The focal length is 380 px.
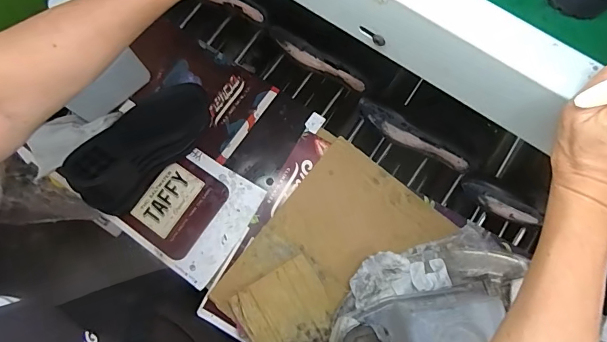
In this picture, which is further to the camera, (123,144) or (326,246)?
(326,246)

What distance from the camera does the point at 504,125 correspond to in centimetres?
35.1

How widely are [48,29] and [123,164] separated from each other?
0.221 metres

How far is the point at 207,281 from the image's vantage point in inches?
22.29

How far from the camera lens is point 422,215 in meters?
0.587

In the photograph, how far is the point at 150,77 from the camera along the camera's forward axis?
2.123 feet

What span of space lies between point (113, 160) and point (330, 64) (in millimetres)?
366

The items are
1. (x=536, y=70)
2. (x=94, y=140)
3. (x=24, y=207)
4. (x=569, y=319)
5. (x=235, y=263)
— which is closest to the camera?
(x=569, y=319)

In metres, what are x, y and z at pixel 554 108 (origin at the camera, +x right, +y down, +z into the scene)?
(0.192, -0.048, 0.292)

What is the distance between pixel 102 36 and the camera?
33.3 cm

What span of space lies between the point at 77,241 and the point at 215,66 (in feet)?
3.400

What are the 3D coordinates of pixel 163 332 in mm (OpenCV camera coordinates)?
(-161, 186, 438)

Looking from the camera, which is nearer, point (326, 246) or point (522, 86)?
point (522, 86)

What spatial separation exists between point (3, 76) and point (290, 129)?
0.388m

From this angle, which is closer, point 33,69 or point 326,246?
point 33,69

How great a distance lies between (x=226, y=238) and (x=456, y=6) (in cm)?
44.1

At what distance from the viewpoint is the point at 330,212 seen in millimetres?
592

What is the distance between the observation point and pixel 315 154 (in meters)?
0.610

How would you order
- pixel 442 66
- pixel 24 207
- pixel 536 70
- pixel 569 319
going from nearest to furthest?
pixel 569 319, pixel 536 70, pixel 442 66, pixel 24 207

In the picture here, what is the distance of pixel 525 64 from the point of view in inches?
11.20

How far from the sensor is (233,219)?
0.588 metres

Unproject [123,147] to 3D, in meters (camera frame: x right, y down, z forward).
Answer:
(-0.247, -0.032, 0.523)

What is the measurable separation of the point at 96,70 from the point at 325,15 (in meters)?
0.222
